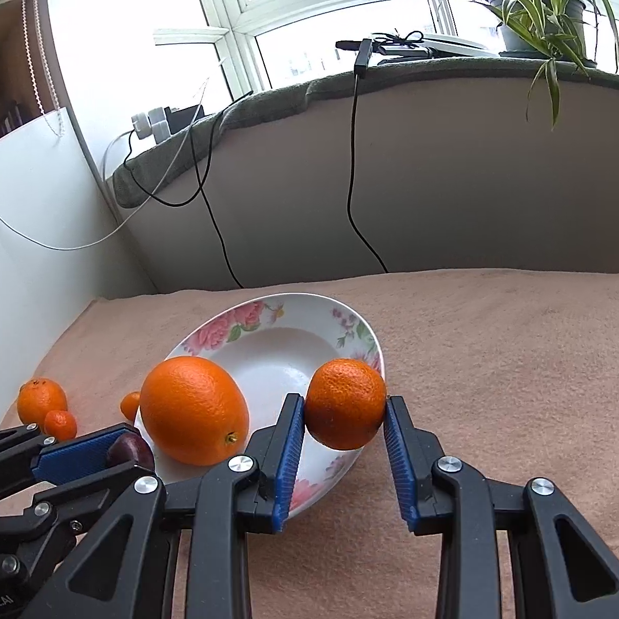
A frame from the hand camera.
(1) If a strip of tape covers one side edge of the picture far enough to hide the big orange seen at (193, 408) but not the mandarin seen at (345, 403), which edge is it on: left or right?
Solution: left
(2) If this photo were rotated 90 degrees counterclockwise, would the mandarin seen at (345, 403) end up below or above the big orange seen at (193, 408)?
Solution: above
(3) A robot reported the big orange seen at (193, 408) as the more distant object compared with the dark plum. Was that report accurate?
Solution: yes
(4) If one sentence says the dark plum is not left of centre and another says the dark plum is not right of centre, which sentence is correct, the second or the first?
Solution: the second
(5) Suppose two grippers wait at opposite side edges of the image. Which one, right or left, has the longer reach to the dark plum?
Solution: right
